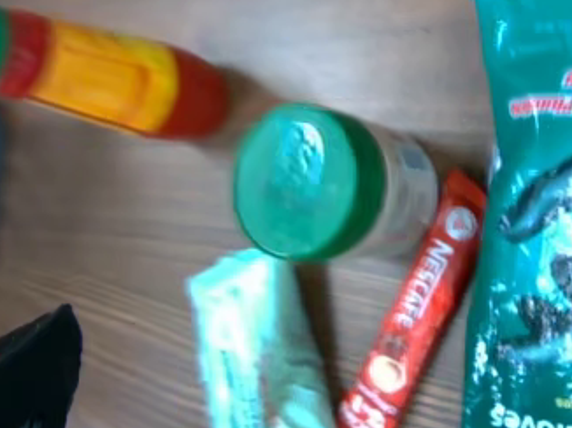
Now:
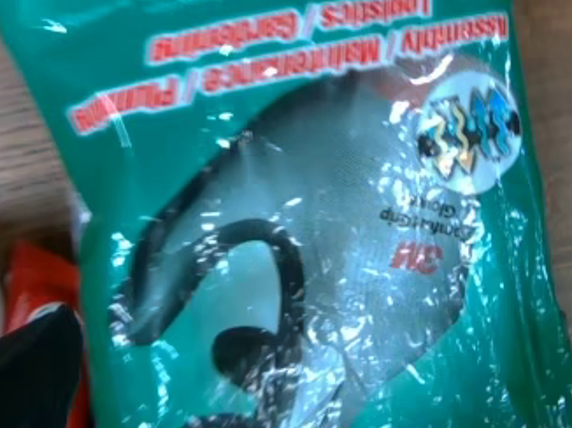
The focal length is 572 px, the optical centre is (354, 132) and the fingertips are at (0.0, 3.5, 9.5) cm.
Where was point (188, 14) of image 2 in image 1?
out of view
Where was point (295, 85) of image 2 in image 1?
out of view
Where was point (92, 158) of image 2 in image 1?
[514, 132]
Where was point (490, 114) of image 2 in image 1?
out of view
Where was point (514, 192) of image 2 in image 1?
out of view
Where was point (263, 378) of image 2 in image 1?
out of view
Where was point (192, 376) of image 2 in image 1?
[534, 271]
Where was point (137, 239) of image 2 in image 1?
[528, 182]
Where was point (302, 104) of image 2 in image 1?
out of view
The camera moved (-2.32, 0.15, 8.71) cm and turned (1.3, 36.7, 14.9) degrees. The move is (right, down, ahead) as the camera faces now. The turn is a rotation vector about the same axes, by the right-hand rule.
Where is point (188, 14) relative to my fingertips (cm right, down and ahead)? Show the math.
In image 1: out of view, so can't triangulate
Depth ≈ 12.7 cm
Right of the camera = (x - centre x) × depth / focal length = (188 - 354) × 12.7 / 572 = -3.7 cm
Down from the camera = (y - centre y) × depth / focal length = (14 - 132) × 12.7 / 572 = -2.6 cm
Offset = (right, down, depth) - fingertips = (-3.7, -2.6, 12.7) - (0.0, 3.5, 9.5) = (-3.7, -6.1, 3.2) cm
Between the fingers? no
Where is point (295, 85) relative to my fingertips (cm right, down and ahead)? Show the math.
In image 1: out of view, so can't triangulate
Depth ≈ 13.0 cm
Right of the camera = (x - centre x) × depth / focal length = (295 - 354) × 13.0 / 572 = -1.3 cm
Down from the camera = (y - centre y) × depth / focal length = (85 - 132) × 13.0 / 572 = -1.1 cm
Offset = (right, down, depth) - fingertips = (-1.3, -1.1, 13.0) - (0.0, 3.5, 9.5) = (-1.3, -4.6, 3.5) cm
Between the fingers? no
